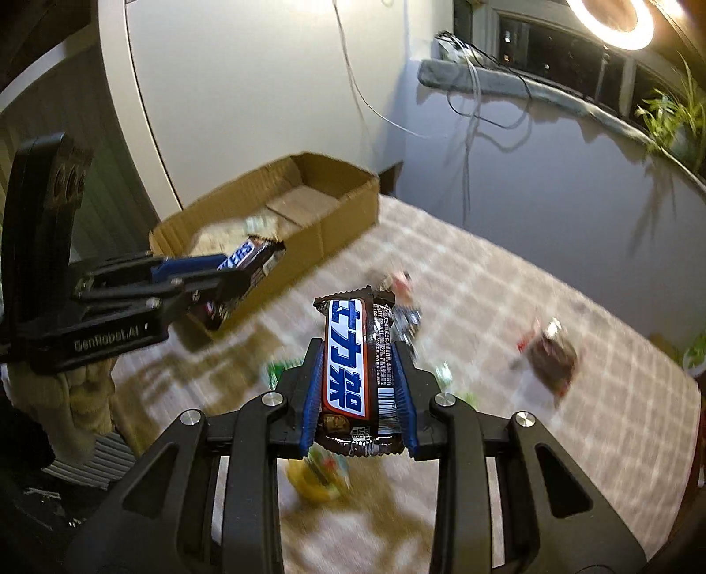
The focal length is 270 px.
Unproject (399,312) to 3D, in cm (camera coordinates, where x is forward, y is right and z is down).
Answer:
(24.3, 4.0, 3.0)

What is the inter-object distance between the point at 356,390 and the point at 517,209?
70.2cm

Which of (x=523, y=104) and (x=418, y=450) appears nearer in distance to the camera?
(x=418, y=450)

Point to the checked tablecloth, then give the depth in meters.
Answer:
[507,309], 0.246 meters

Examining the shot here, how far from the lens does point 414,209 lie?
1.190ft

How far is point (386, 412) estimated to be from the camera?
0.306ft

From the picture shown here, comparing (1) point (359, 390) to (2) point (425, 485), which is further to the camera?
(2) point (425, 485)

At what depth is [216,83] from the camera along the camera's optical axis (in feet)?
0.926

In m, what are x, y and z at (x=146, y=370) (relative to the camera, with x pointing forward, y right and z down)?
(0.211, -0.218, 0.095)

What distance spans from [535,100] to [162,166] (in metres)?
0.723

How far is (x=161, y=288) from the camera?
0.111 m

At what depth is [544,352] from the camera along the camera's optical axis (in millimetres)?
185

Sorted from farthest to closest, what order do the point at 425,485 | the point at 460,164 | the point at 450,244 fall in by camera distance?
the point at 460,164 → the point at 450,244 → the point at 425,485

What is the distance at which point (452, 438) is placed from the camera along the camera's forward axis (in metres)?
0.060

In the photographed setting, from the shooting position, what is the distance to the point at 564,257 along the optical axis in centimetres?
57.0

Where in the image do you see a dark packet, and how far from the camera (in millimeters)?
(553,358), 177 millimeters

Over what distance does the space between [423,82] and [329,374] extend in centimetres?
72.9

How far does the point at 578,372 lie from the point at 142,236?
0.689 metres

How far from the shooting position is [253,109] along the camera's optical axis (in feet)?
1.167
